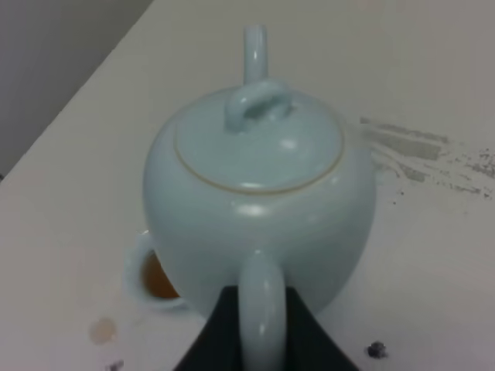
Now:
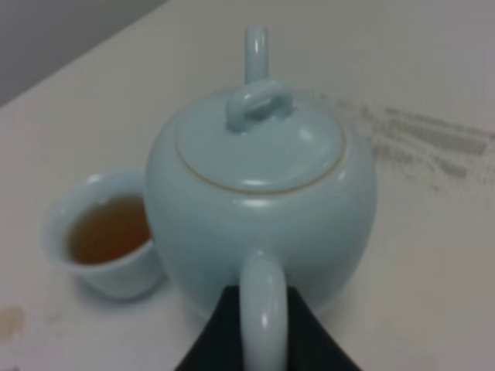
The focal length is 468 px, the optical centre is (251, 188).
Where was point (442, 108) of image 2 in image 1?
[405, 113]
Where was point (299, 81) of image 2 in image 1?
[287, 89]
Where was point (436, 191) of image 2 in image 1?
[399, 196]
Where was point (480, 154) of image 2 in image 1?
[433, 159]
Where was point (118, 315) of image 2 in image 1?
[180, 318]
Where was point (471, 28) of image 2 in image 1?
[433, 17]
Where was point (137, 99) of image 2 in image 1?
[152, 117]
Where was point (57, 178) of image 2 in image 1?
[106, 204]
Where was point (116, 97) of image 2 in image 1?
[134, 117]
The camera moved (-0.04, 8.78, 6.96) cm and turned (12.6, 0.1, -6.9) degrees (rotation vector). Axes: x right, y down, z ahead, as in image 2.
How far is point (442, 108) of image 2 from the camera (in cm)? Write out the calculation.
Same point in image 1: (405, 113)
Lens distortion: small
Corrected for the turn = (405, 113) rotated by (-12.6, -0.1, 6.9) degrees = (405, 235)
Shift in y = 235 - 108 = 127 px
Pixels from centre = 235 - 188 = 47 px
Depth = (focal length * move down - pixels from centre * move ahead) / shift = (468 * 8.78 - 47 * 6.96) / 127 = (4109.04 - 327.12) / 127 = 3781.92 / 127 = 29.8 cm
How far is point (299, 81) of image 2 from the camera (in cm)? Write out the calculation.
Same point in image 1: (287, 89)
Lens distortion: small
Corrected for the turn = (287, 89) rotated by (-12.6, -0.1, 6.9) degrees = (291, 198)
Shift in y = 198 - 81 = 117 px
Pixels from centre = 198 - 188 = 10 px
Depth = (focal length * move down - pixels from centre * move ahead) / shift = (468 * 8.78 - 10 * 6.96) / 117 = (4109.04 - 69.6) / 117 = 4039.44 / 117 = 34.5 cm
